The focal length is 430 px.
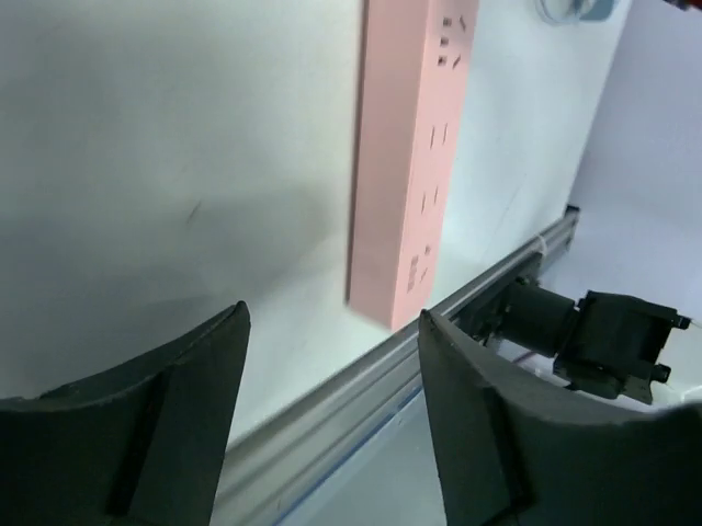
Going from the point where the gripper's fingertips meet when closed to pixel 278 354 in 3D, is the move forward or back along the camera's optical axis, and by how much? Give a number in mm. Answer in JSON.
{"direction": "forward", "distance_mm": 43}

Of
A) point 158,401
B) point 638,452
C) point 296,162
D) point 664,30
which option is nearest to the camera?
point 638,452

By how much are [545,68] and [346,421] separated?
0.303 meters

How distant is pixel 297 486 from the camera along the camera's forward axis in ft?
0.816

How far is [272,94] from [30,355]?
0.341 ft

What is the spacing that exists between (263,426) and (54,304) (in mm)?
121

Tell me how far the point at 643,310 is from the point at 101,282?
39.9 cm

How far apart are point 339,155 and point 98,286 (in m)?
0.103

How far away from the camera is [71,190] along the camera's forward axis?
10.5 cm

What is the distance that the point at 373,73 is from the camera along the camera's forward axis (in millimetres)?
166

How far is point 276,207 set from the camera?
16.2 centimetres

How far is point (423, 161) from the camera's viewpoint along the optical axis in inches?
6.96

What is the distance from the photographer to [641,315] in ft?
1.172

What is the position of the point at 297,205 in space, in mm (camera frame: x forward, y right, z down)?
(170, -20, -24)

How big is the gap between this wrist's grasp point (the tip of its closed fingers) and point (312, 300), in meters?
0.051

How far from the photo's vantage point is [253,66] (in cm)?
13.3

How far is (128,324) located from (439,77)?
0.141 metres

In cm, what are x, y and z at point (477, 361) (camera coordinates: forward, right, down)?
(9.6, 2.9, 2.1)

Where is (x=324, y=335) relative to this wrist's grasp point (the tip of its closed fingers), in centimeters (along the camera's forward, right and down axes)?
(6.8, -0.7, 1.8)

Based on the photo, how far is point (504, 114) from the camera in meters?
0.301

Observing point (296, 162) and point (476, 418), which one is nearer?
point (476, 418)

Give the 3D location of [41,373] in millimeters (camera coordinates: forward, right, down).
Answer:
(115, -83, 29)

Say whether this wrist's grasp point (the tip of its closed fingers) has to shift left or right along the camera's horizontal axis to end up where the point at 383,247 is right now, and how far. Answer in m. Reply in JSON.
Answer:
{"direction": "right", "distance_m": 0.021}

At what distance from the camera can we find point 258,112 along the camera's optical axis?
0.141 meters

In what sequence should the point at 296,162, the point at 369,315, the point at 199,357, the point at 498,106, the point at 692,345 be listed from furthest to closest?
the point at 692,345 > the point at 498,106 > the point at 369,315 > the point at 296,162 > the point at 199,357

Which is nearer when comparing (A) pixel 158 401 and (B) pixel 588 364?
(A) pixel 158 401

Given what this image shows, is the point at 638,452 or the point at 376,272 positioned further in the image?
the point at 376,272
